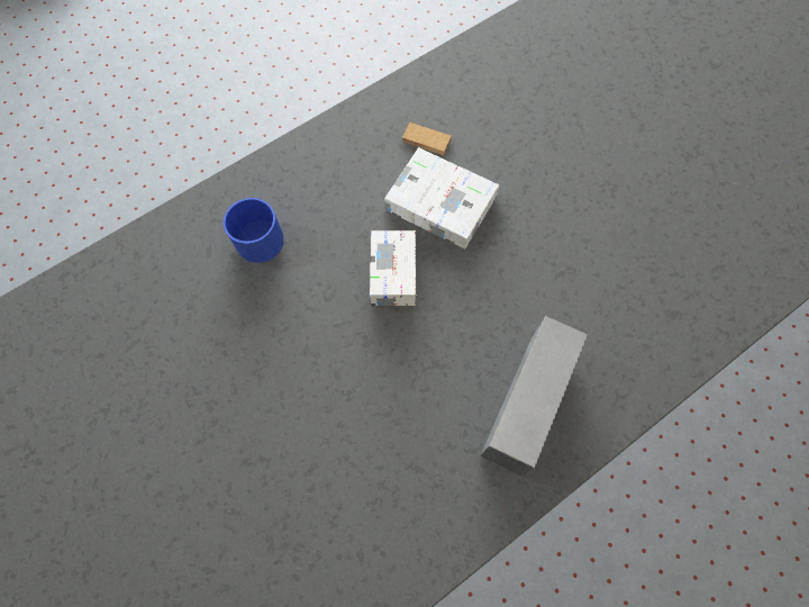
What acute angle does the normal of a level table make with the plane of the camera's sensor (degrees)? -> 68
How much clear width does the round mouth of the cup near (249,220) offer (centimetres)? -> 6
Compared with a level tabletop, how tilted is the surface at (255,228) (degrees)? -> 0
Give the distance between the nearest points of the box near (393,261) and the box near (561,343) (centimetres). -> 15
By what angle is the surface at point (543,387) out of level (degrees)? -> 0
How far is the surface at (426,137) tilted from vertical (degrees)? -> 89
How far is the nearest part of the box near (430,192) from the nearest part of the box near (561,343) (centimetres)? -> 15
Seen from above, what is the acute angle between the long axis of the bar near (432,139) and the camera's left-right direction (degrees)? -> 22
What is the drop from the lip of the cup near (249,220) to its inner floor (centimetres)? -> 5
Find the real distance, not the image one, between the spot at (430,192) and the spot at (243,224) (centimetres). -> 25
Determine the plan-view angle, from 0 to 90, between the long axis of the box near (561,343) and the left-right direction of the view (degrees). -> 64
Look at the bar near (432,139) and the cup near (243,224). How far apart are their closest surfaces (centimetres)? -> 21
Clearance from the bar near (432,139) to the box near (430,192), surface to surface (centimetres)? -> 2
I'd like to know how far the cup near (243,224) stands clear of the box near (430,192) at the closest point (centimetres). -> 14
